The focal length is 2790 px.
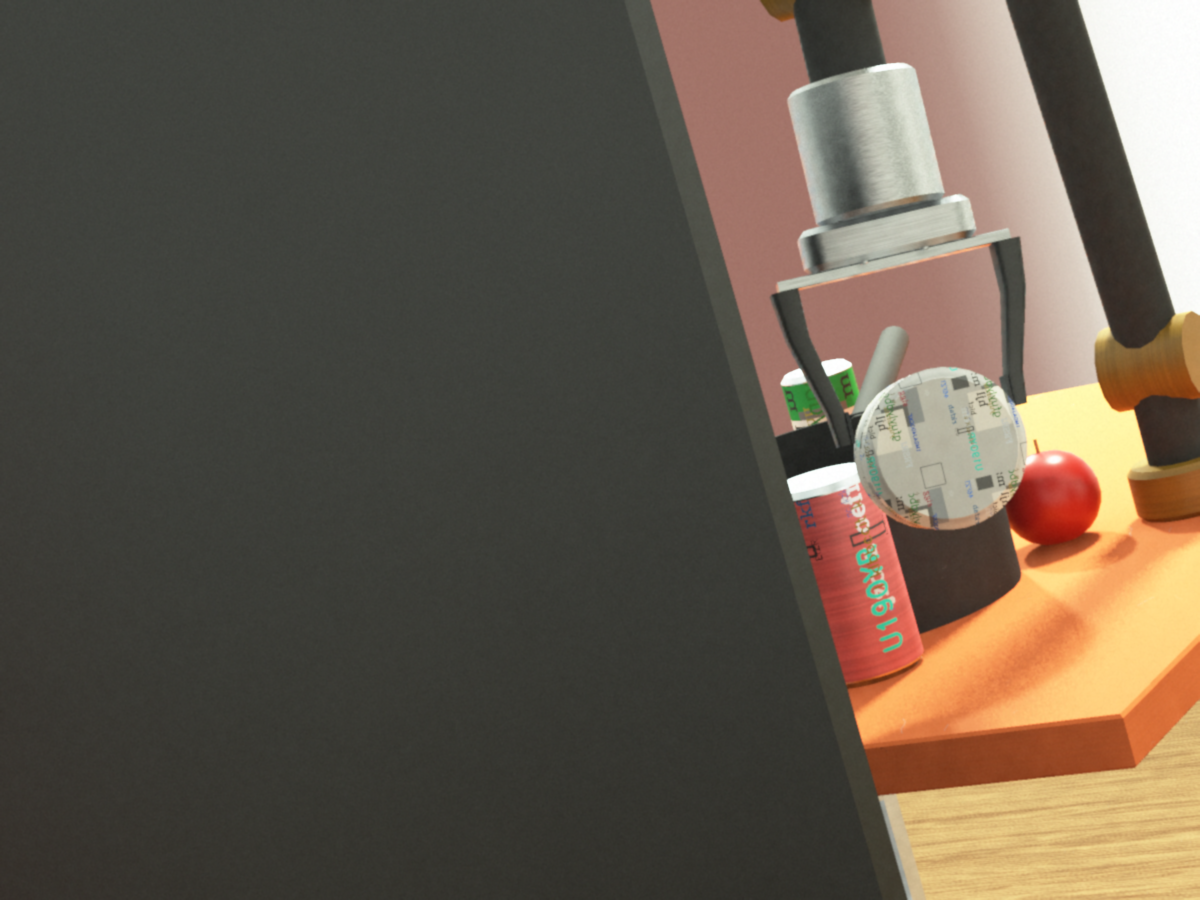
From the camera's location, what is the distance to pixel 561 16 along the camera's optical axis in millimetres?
1140

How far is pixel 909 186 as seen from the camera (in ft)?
4.978

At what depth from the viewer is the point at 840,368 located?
2.014m

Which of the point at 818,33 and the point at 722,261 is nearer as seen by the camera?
the point at 722,261

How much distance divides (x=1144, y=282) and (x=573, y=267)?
0.734m

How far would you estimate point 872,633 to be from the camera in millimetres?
1634

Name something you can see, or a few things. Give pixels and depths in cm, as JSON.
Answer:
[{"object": "can", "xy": [857, 576], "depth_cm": 162.9}]

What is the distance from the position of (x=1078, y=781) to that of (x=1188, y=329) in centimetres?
278.7

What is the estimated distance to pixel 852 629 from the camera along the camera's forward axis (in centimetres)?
163.3

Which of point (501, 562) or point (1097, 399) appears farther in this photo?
point (1097, 399)

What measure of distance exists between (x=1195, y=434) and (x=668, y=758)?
727 mm

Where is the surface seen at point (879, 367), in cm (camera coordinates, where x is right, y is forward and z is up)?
(19.7, 197.4, 5.8)

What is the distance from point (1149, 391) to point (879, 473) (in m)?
0.386

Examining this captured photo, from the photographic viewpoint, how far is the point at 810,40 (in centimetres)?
154.0

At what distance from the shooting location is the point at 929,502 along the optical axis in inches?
59.04

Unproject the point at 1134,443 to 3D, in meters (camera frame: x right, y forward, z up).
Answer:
(0.406, 2.122, 0.005)

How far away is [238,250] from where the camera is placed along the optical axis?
125.7 centimetres
